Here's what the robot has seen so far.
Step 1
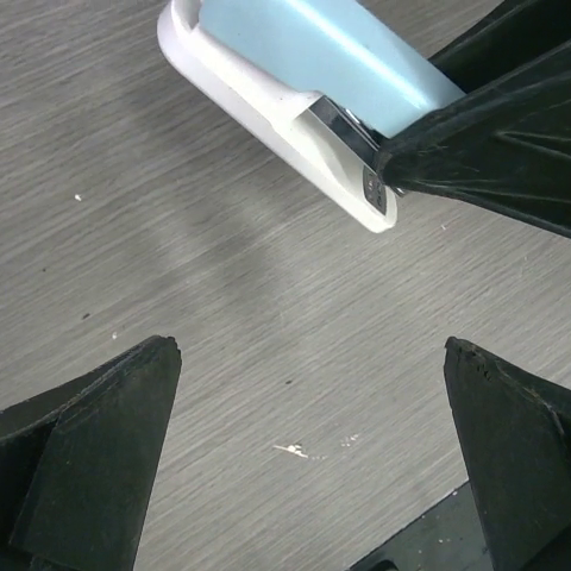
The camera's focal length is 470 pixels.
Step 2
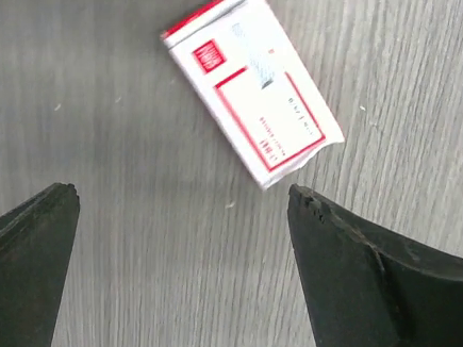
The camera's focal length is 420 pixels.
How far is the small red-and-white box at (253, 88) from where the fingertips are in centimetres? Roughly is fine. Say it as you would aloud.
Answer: Five centimetres
